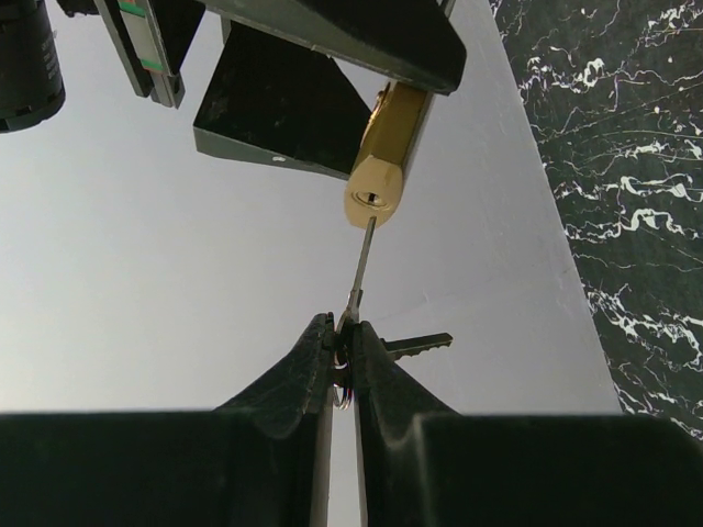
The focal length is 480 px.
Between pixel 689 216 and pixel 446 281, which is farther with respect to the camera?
pixel 446 281

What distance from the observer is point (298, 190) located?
2.271ft

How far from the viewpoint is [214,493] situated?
0.101 ft

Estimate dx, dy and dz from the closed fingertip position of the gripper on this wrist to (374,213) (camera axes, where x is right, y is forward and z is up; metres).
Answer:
(0.010, 0.003, 0.035)

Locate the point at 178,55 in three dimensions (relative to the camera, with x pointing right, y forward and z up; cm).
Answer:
(-5.5, 15.0, 6.6)

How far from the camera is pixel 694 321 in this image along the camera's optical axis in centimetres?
49.7

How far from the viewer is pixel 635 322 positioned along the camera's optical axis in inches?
24.01

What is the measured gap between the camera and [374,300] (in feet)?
2.34

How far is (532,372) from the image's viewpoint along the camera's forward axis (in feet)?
2.40

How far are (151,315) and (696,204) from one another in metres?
0.68

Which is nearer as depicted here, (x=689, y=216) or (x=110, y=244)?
(x=689, y=216)

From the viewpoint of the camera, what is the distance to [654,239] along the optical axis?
516mm

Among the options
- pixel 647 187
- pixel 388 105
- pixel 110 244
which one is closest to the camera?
pixel 388 105

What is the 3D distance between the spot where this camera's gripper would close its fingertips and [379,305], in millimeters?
568

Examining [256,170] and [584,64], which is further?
[256,170]

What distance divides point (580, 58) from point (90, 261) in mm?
691

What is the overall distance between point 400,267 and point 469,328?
0.14 meters

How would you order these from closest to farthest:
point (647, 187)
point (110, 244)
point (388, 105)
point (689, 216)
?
point (388, 105)
point (689, 216)
point (647, 187)
point (110, 244)

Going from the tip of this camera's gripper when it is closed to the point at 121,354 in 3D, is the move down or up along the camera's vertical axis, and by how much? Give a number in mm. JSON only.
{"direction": "down", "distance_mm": 115}

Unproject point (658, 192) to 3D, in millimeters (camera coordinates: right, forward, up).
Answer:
(314, 482, 72)

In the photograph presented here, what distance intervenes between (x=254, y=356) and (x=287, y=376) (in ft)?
2.10

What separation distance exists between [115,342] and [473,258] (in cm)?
54.7

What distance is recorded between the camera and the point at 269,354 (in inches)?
27.94

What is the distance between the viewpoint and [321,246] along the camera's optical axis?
0.70 metres

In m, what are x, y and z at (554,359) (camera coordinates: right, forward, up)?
(0.314, 0.732, -0.149)

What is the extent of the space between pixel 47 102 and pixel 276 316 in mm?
521

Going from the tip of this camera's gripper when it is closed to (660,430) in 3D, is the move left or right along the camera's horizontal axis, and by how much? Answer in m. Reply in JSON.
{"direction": "right", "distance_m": 0.024}
